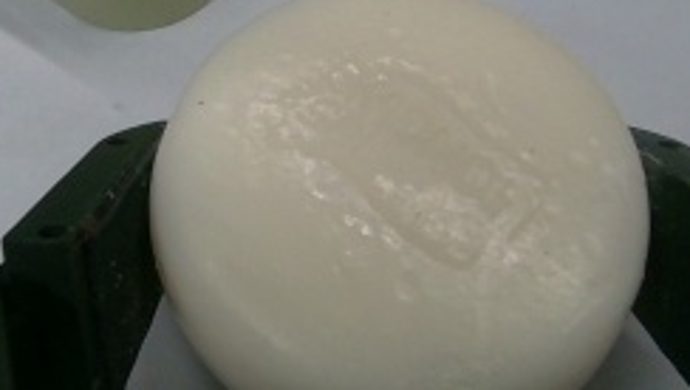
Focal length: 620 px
**Question:** Compute the depth of the soap bar near (400, 219) in camera coordinates. [m] Digits only.
**Answer:** 0.068

**Question:** Depth to the spot at pixel (476, 227), please. [m] Digits only.
**Answer:** 0.068

**Question:** In the actual world, the spot at pixel (261, 340) is how far from the soap bar near (400, 219)? [m] Digits only.
**Answer:** 0.019

**Question:** what is distance of the spot at pixel (111, 326) to the camera
[m] Digits only.
**Answer:** 0.072

**Question:** Checking: how far is the spot at pixel (448, 261) from my camera right now? [m] Digits only.
**Answer:** 0.066

**Question:** Report the depth value at the spot at pixel (544, 221). [m] Digits only.
**Answer:** 0.068

